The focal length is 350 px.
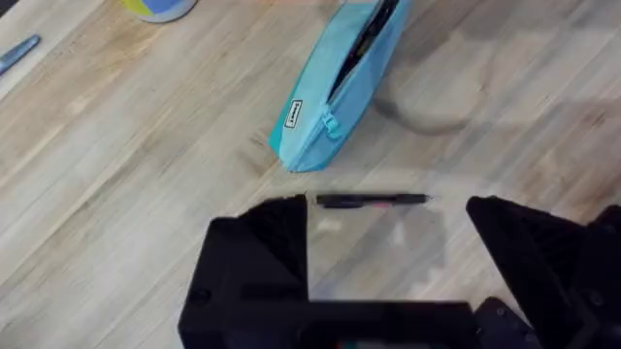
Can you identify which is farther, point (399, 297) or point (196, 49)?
point (196, 49)

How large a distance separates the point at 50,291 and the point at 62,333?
53mm

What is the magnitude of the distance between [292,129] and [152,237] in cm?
21.8

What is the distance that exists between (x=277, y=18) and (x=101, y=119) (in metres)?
0.259

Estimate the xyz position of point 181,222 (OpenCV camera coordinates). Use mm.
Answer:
(-153, 54, 431)

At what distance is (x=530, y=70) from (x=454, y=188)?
175 mm

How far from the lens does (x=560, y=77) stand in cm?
43.0

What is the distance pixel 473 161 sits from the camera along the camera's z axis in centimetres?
42.4

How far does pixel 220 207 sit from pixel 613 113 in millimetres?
485

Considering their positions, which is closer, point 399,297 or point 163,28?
point 399,297

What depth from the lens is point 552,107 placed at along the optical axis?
1.400 feet

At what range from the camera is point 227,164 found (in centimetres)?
43.6

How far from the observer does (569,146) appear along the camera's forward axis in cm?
42.1

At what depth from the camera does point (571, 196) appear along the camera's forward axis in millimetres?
414

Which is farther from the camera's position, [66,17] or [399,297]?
[66,17]

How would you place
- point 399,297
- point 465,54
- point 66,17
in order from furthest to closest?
point 66,17
point 465,54
point 399,297

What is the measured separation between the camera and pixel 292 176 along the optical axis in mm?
431

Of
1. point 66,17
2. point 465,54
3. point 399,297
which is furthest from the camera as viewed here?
point 66,17

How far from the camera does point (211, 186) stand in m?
0.434

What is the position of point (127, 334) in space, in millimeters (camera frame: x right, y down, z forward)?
(-214, 186, 419)

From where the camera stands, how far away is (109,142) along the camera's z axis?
1.464 ft

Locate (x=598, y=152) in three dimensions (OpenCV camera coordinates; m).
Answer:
(0.344, -0.030, 0.418)

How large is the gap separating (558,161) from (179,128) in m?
0.461
